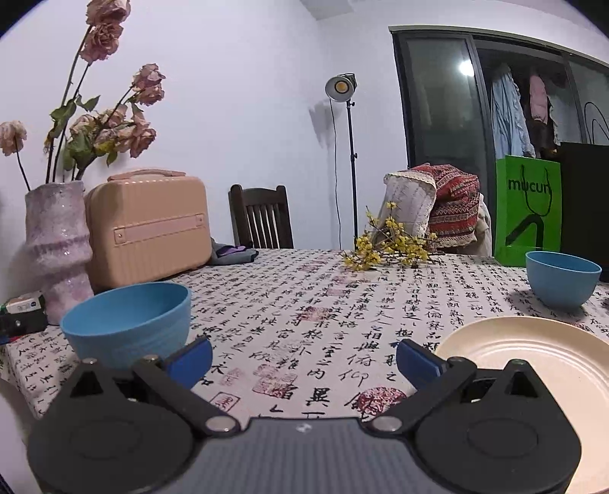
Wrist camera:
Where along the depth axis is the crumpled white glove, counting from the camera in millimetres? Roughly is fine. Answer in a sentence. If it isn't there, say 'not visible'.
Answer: not visible
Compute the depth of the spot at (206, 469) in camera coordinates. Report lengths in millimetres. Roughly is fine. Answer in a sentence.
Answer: Seen from the camera, the spot at (206, 469) lies at a depth of 40 mm.
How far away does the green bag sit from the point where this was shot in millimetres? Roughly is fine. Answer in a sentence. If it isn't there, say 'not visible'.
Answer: The range from the camera to the green bag is 528 mm.
